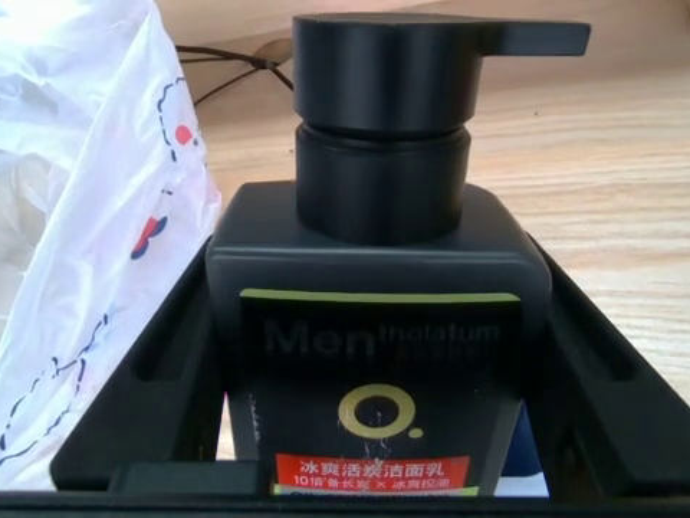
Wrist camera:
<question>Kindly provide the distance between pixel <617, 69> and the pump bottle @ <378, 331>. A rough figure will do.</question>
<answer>I get 32 centimetres.</answer>
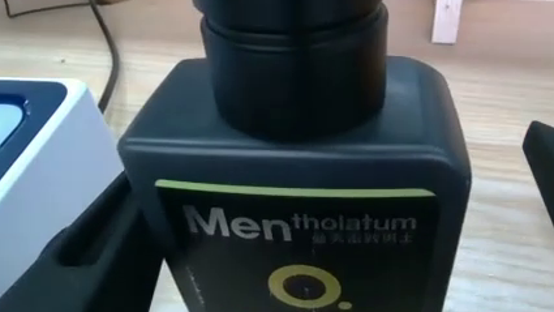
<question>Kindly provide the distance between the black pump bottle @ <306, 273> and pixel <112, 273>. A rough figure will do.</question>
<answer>I get 3 centimetres.</answer>
